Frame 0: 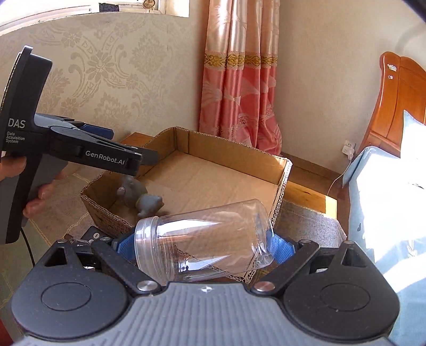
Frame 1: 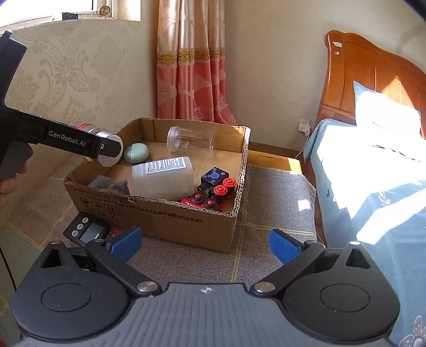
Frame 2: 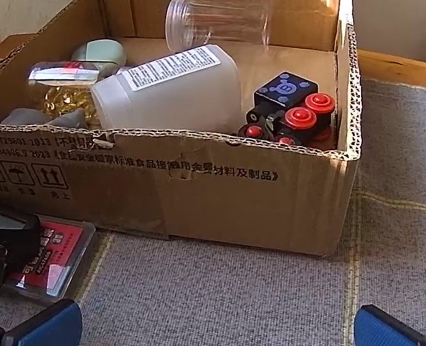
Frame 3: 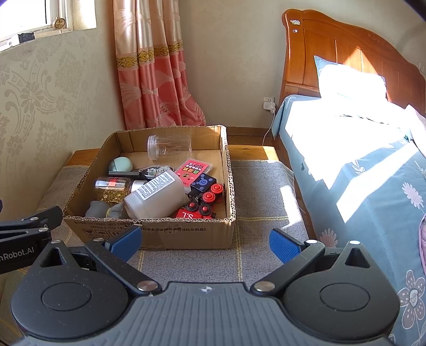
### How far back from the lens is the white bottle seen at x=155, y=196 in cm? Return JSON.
{"answer_cm": 27.1}

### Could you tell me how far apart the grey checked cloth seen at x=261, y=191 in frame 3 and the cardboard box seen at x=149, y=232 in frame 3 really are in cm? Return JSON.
{"answer_cm": 22.8}

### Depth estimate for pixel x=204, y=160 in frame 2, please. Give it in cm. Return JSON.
{"answer_cm": 20.1}

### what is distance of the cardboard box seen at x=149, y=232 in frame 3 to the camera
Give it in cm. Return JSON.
{"answer_cm": 25.0}

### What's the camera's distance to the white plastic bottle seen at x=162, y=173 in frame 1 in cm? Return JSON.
{"answer_cm": 26.0}

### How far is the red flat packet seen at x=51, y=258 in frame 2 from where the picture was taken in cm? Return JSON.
{"answer_cm": 23.4}

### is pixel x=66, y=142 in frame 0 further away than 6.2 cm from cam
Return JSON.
{"answer": true}

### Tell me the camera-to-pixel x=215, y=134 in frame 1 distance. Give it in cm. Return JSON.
{"answer_cm": 41.8}

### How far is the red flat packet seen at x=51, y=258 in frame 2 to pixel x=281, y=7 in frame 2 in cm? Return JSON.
{"answer_cm": 30.2}

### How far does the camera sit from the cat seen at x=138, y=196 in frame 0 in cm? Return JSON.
{"answer_cm": 30.0}

